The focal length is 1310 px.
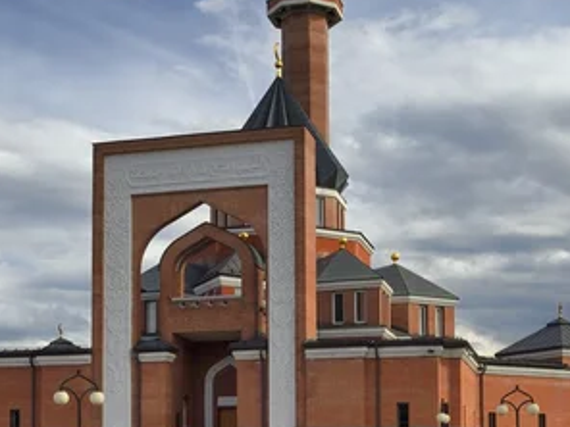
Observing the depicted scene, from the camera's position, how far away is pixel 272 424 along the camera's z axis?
50.4m

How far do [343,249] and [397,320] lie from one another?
13.9 ft

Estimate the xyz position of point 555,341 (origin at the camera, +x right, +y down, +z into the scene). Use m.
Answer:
(13.30, 6.30, 64.05)

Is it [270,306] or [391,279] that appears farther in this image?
[391,279]

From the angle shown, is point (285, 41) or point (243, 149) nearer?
point (243, 149)

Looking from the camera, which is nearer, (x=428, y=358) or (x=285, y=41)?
(x=428, y=358)

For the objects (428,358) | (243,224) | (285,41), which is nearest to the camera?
(428,358)

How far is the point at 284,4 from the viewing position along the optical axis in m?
68.0

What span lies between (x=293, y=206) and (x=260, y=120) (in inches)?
517

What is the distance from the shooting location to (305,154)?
171ft

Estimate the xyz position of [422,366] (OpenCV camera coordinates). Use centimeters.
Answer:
(512, 570, 4851)

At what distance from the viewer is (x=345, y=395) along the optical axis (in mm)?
49486

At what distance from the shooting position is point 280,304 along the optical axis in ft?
168

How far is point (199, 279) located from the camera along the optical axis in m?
60.6

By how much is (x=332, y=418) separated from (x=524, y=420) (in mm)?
11414

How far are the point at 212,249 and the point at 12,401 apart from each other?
10.9m

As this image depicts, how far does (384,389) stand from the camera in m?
48.9

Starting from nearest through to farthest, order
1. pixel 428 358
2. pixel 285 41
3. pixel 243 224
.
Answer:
1. pixel 428 358
2. pixel 243 224
3. pixel 285 41

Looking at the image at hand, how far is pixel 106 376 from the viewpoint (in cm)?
5348

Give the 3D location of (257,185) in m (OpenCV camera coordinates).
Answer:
(-1.13, -1.13, 52.71)

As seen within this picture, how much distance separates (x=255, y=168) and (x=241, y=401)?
30.7 ft

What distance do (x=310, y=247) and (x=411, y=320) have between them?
9962 millimetres

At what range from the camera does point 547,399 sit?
57.5 meters
